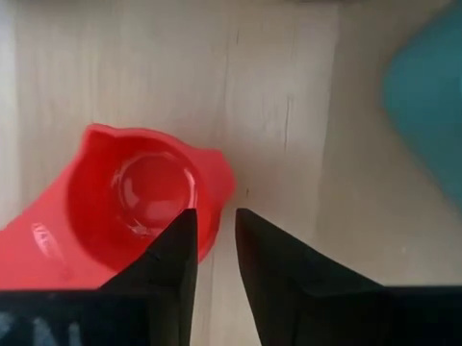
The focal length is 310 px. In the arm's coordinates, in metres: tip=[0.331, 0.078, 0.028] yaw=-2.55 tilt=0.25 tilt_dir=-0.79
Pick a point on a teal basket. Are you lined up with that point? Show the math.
Teal basket: pixel (443, 77)
Where the gripper would land: (219, 214)
Offset right in the image ≈ 0.061 m
Offset up in the image ≈ 0.048 m
Image right, in the arm's axes = (cos(yaw), sin(yaw)) = (cos(-2.55), sin(-2.55)) = (-0.830, -0.558)
Image up, in the arm's axes = (-sin(yaw), cos(yaw)) = (0.558, -0.830)
Move = offset right * image right + offset up * image up = 0.061 * (-0.830, -0.558) + 0.048 * (0.558, -0.830) = (-0.024, -0.074) m
Goal = tip + move = (0.331, 0.078) + (-0.024, -0.074) = (0.307, 0.004) m
Length of the move = sqrt((-0.024)^2 + (-0.074)^2) = 0.078 m
Lined up (within 0.02 m)? 0.078 >= 0.02, so no
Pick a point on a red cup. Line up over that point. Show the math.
Red cup: pixel (137, 177)
Where the gripper would land: (219, 214)
Offset right in the image ≈ -0.035 m
Offset up in the image ≈ 0.014 m
Image right, in the arm's axes = (cos(yaw), sin(yaw)) = (cos(-2.55), sin(-2.55)) = (-0.830, -0.558)
Image up, in the arm's axes = (-sin(yaw), cos(yaw)) = (0.558, -0.830)
Move = offset right * image right + offset up * image up = -0.035 * (-0.830, -0.558) + 0.014 * (0.558, -0.830) = (0.037, 0.008) m
Goal = tip + move = (0.331, 0.078) + (0.037, 0.008) = (0.368, 0.086) m
Length of the move = sqrt(0.037^2 + 0.008^2) = 0.038 m
Lined up before moving (within 0.02 m)? 0.038 >= 0.02, so no
